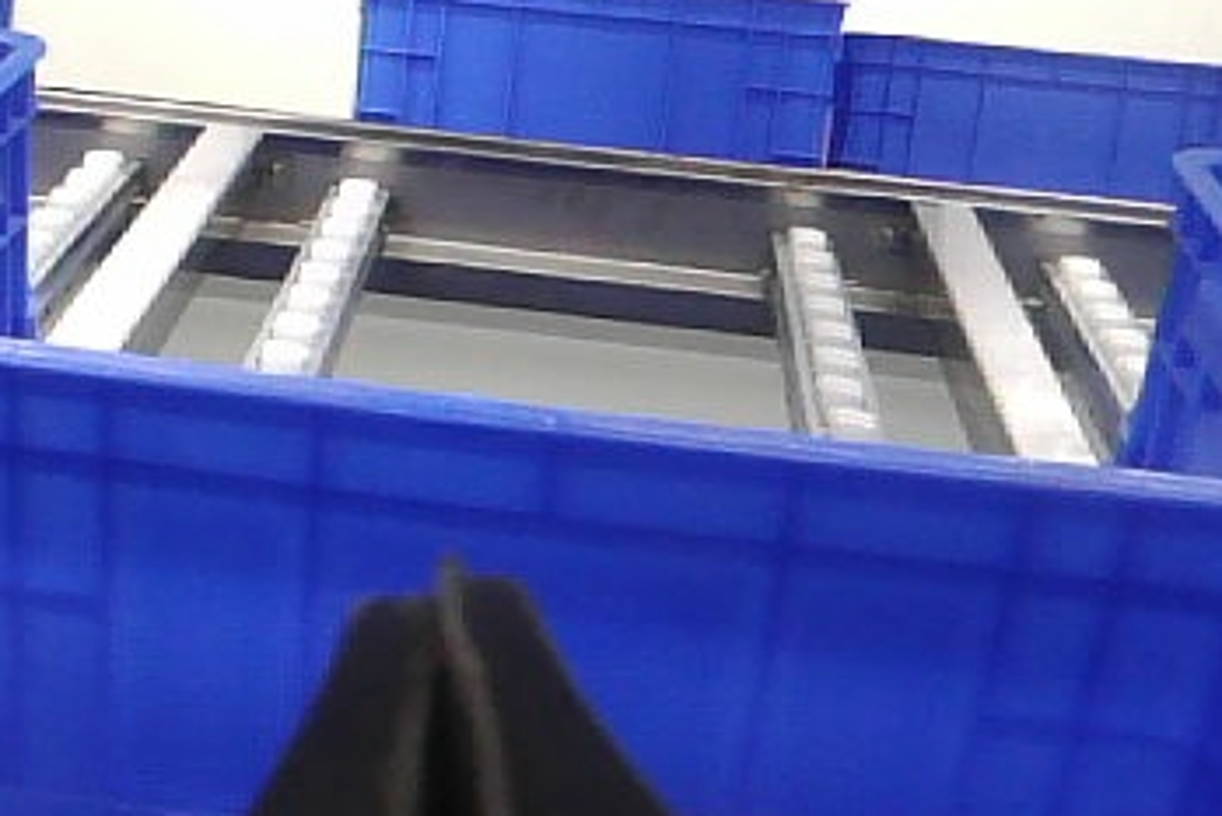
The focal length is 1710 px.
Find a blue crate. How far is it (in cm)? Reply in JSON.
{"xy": [709, 75], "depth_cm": 145.5}
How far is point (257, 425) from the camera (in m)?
0.501
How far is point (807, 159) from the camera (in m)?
1.465
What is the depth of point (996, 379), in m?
0.876
